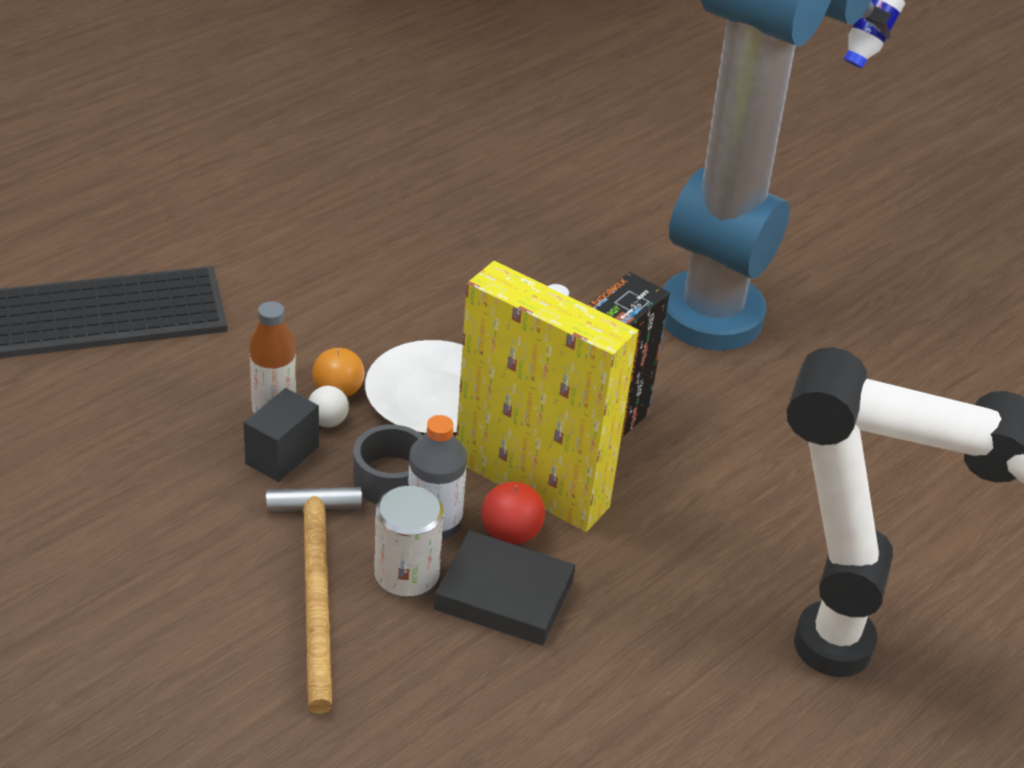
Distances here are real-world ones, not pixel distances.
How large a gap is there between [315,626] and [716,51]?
144.4 cm

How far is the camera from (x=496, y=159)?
251.3 centimetres

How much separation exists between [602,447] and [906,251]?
779mm

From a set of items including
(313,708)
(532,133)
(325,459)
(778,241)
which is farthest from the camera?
(532,133)

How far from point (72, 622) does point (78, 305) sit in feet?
1.733

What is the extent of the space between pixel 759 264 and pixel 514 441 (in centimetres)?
44.5

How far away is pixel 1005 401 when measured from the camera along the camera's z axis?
1.730 meters

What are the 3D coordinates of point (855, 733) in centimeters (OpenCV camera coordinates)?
(36.6, 37.3, 174.9)

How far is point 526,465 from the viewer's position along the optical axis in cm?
193.8

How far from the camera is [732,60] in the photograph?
1947 mm

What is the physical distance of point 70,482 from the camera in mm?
1939

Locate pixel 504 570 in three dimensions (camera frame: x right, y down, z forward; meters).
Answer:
(-0.008, 0.210, 1.847)

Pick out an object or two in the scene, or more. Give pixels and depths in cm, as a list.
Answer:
- box (281, 434): 192.5 cm
- bottle (869, 35): 229.4 cm

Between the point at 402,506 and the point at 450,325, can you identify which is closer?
the point at 402,506

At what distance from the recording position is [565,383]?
5.980 feet

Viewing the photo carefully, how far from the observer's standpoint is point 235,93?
2.598 meters

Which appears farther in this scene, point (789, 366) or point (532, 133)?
point (532, 133)

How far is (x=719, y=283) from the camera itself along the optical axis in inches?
85.29
